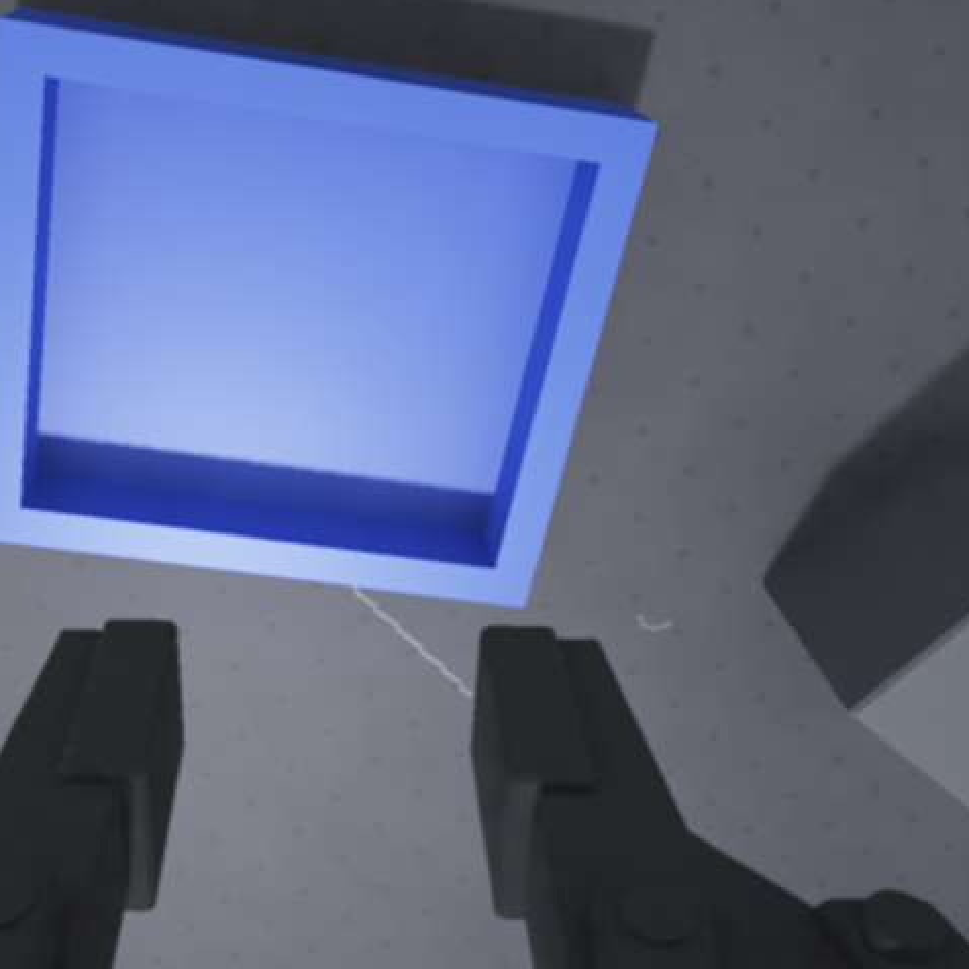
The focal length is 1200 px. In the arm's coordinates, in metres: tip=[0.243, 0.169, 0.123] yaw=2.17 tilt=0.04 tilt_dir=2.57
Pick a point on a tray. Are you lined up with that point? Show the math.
Tray: pixel (290, 307)
Where the gripper would land: (310, 315)
Gap right in the image ~ -0.002 m
Gap up in the image ~ 0.002 m
Image right, in the arm's axes = (cos(yaw), sin(yaw)) = (cos(2.17), sin(2.17)) = (-0.564, 0.826)
Image up, in the arm's axes = (-sin(yaw), cos(yaw)) = (-0.826, -0.564)
Move = gap right * image right + gap up * image up = -0.002 * (-0.564, 0.826) + 0.002 * (-0.826, -0.564) = (-0.001, -0.003) m
Target = tip + move = (0.243, 0.169) + (-0.001, -0.003) = (0.242, 0.166) m
Length of the move = sqrt((-0.001)**2 + (-0.003)**2) = 0.003 m
Lined up (within 0.02 m)? 0.003 < 0.02, so yes
